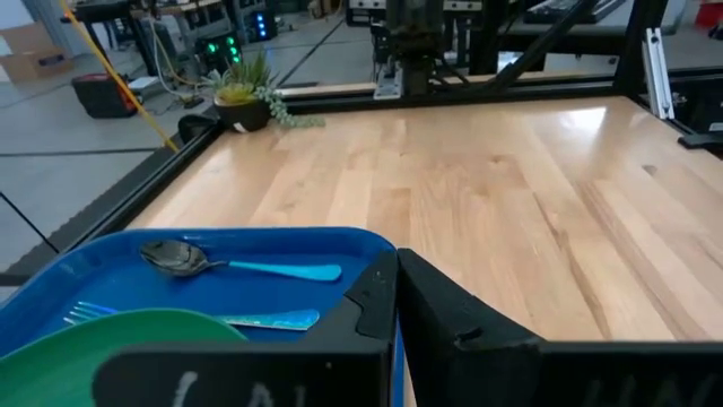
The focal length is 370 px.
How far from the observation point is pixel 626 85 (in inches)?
24.49

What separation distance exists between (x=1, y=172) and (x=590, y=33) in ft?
12.46

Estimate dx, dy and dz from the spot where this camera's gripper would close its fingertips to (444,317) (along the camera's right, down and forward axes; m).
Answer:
(0.004, 0.001, -0.043)

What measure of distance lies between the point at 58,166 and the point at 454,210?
3358 millimetres

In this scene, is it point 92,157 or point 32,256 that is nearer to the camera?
point 32,256

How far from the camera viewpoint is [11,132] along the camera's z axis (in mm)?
3500

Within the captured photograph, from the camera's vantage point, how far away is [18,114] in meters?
3.99

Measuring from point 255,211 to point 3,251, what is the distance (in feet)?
7.56

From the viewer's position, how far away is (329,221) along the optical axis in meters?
0.42

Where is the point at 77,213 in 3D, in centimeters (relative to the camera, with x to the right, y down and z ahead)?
(-170.0, 3.6, 214.0)

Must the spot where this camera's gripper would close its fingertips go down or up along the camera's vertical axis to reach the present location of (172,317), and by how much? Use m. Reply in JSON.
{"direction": "down", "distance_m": 0.063}

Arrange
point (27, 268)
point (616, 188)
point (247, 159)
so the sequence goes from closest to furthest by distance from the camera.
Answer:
point (616, 188) → point (247, 159) → point (27, 268)

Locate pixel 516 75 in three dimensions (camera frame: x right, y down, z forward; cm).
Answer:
(26.9, -23.3, 64.3)

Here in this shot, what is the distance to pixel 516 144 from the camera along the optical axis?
0.52 meters

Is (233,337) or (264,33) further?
(264,33)

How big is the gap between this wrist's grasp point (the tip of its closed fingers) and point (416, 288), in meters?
0.03

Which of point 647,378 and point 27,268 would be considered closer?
point 647,378

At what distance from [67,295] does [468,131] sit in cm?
54.7

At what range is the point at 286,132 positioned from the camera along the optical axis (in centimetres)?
65.0

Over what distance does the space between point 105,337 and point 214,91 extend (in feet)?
1.60

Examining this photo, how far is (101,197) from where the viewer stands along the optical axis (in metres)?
2.25

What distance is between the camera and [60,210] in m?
2.17

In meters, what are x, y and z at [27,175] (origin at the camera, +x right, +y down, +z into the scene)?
(-2.465, -0.228, 2.645)

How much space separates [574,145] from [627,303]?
0.936 ft

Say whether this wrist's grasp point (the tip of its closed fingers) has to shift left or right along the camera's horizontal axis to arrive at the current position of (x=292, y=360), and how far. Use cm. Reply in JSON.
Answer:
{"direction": "left", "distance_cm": 1.7}

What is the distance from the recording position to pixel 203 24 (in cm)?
456.9

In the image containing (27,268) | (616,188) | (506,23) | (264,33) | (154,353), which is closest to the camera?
(154,353)
